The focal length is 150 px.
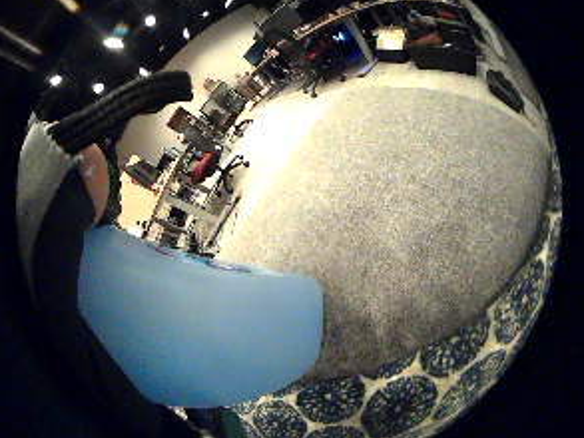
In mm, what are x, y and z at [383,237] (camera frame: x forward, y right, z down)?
(84, 56, 12)

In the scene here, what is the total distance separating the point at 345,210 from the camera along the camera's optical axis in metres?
0.11

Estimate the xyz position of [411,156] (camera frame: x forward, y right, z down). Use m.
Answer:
(0.086, 0.089, -0.044)

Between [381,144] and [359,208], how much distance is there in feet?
0.20

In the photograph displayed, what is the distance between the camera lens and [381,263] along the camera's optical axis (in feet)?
0.26

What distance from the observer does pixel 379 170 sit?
0.10 meters

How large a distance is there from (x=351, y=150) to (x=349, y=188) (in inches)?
1.63

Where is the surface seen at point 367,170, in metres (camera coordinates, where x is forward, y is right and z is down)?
(0.107, 0.060, -0.038)

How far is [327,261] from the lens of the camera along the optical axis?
102 mm

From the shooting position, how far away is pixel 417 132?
86 millimetres

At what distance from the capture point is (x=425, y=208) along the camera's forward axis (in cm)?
7.2

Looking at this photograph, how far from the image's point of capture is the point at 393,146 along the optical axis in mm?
98

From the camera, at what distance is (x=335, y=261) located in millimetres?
98

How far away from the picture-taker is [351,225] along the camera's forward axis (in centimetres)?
10.1
